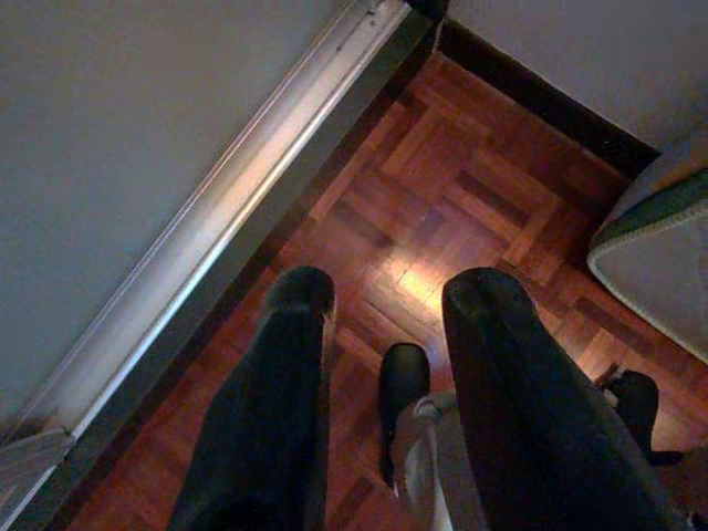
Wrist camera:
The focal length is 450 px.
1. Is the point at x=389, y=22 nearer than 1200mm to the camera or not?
yes
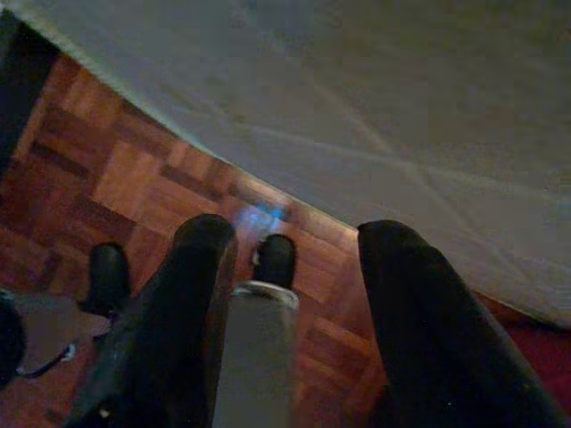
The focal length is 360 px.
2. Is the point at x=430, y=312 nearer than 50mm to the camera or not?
no
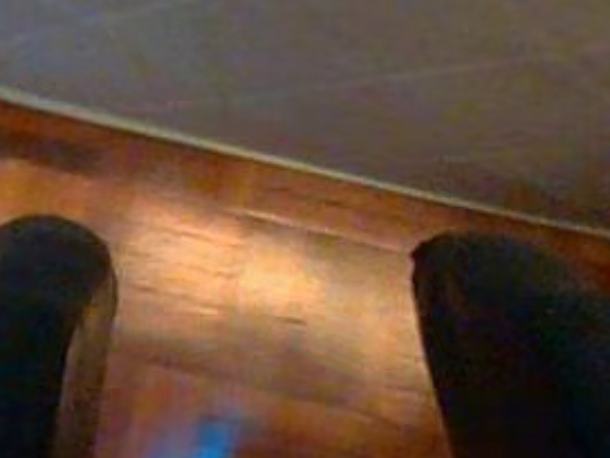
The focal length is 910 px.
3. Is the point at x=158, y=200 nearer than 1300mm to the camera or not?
yes
